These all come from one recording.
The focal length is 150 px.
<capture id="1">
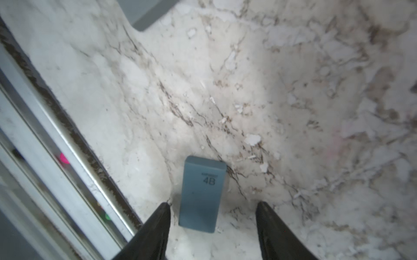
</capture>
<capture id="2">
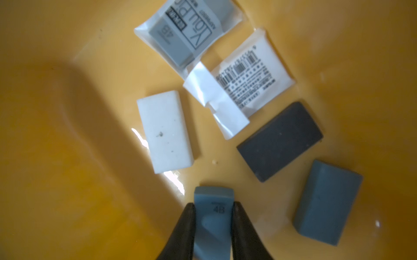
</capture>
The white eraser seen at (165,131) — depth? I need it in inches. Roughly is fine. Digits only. 3
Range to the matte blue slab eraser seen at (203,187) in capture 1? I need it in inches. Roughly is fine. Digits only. 3
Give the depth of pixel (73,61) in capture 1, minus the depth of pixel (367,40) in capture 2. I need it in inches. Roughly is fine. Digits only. 1
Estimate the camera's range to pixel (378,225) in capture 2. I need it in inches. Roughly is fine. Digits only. 4
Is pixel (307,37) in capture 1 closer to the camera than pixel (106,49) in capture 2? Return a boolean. true
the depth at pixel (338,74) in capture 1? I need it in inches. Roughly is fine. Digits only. 3
